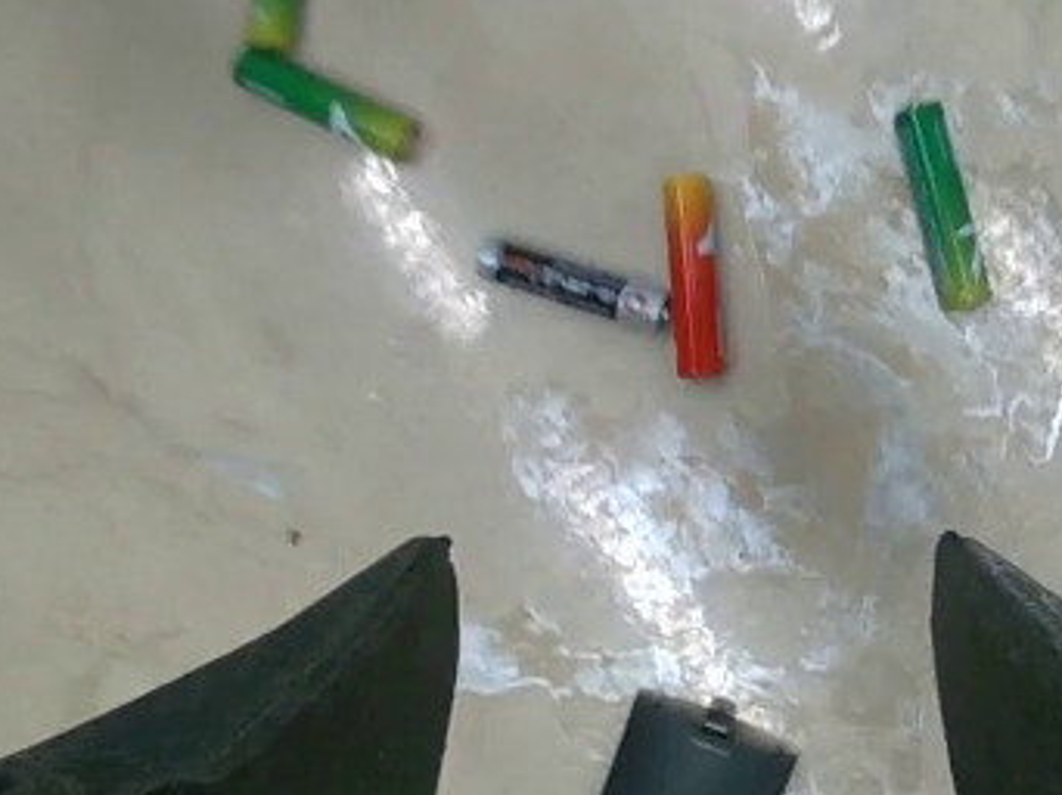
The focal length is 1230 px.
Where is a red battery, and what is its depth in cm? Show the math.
Position in the image: (687, 194)
Edges: (685, 176), (701, 377)
Size in pixels = sqrt((701 - 685)^2 + (377 - 176)^2) = 202 px
Actual size: about 4.2 cm
Distance = focal length * actual size / size in pixels = 1230 * 4.2 / 202 = 25.6 cm
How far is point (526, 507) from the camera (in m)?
0.276
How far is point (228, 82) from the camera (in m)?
0.279
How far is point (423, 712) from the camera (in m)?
0.133
